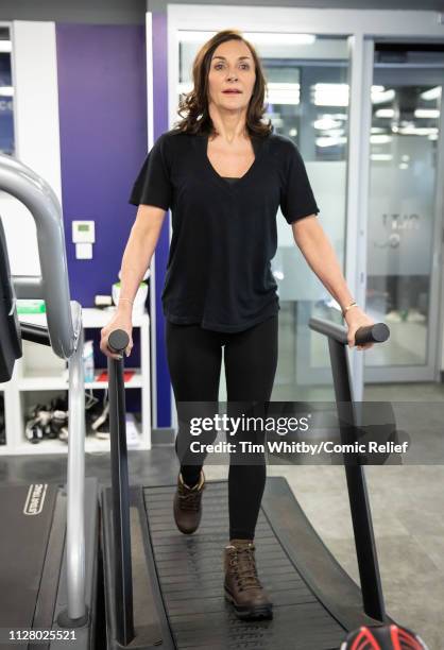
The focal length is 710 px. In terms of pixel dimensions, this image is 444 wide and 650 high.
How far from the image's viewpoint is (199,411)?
221cm

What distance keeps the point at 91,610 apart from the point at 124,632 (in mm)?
122

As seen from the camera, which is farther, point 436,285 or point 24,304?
point 436,285

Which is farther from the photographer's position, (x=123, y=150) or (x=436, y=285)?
(x=436, y=285)

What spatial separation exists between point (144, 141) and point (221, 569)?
2.83 m

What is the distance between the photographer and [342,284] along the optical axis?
222 cm

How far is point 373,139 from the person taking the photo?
5.56 m

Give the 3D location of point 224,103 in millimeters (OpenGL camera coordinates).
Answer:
(8, 660, -2131)

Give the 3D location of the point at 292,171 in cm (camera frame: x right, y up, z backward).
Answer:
(22, 47, -218)

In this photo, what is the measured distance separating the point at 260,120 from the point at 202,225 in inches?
16.2

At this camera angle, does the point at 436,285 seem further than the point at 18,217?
Yes

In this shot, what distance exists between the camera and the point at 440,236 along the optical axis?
18.7 feet

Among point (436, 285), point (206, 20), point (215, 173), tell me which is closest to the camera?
point (215, 173)

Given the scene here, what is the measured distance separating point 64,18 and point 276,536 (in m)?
3.24

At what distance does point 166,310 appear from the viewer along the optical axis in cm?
227

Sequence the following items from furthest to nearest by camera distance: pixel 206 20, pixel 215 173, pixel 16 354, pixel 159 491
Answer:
pixel 206 20
pixel 159 491
pixel 215 173
pixel 16 354

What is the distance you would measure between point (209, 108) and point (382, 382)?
403 cm

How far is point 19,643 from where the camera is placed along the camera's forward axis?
1.90 metres

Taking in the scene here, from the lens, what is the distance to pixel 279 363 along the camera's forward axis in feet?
15.8

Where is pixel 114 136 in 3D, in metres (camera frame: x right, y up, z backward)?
(-0.67, 1.17, -4.44)

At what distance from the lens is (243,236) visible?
2.12m

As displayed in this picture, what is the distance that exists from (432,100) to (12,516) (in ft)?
14.6

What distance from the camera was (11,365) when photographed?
4.55 ft
